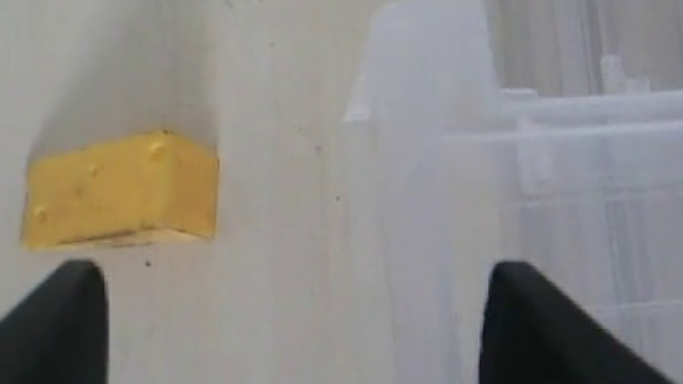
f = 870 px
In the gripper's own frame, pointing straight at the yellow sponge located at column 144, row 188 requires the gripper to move down.
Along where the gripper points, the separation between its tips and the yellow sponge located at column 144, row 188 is 16.7 centimetres.
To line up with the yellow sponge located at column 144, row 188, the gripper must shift left.
